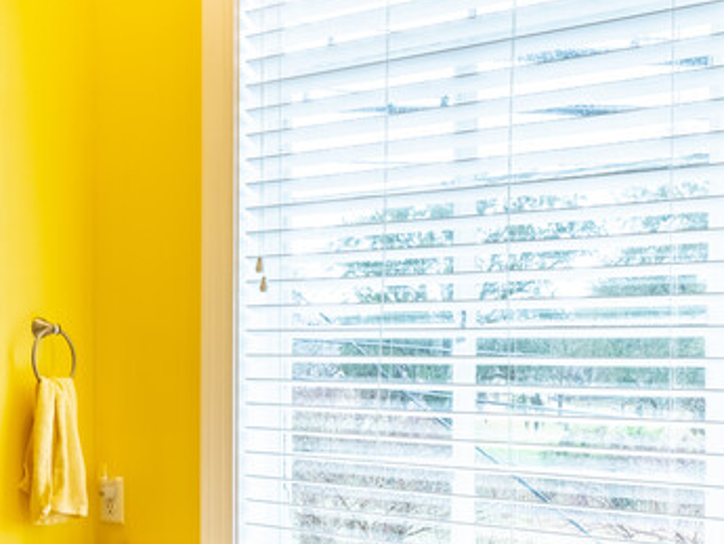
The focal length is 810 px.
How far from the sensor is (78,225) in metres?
1.96

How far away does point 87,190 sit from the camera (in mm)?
2006

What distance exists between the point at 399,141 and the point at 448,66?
172mm

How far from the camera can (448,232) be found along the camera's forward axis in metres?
1.78

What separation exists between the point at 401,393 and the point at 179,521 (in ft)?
2.06

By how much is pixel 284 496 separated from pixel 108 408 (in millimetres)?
509

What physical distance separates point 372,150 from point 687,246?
25.1 inches

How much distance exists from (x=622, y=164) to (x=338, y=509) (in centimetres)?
89

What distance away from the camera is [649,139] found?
65.3 inches

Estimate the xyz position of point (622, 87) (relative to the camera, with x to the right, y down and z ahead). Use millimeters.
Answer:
(454, -327, 1690)

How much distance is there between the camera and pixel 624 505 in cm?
161

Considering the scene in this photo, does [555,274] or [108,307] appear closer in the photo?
[555,274]

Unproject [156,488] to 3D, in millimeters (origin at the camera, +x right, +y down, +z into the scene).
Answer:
(-508, 533, 1903)

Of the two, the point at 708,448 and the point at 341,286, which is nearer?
the point at 708,448

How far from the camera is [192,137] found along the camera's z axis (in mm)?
1941

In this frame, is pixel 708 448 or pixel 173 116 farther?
pixel 173 116

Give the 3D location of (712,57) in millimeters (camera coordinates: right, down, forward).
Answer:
(583, -359, 1640)

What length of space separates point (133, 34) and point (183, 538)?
1.25 m

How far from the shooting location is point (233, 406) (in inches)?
73.1

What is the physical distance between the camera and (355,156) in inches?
73.5

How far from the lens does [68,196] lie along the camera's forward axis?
1.93m
